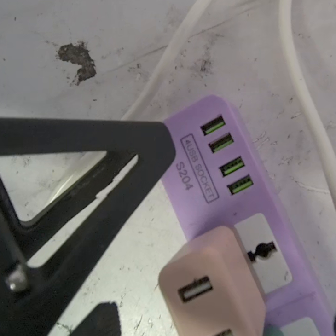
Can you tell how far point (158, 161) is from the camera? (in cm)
about 12.5 centimetres
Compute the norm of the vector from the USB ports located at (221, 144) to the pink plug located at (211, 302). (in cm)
about 7.1 centimetres
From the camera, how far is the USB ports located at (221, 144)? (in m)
about 0.156 metres
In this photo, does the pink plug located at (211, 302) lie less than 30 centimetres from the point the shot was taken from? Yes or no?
yes
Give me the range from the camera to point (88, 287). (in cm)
about 22.1 centimetres
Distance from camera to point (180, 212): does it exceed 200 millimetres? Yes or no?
no
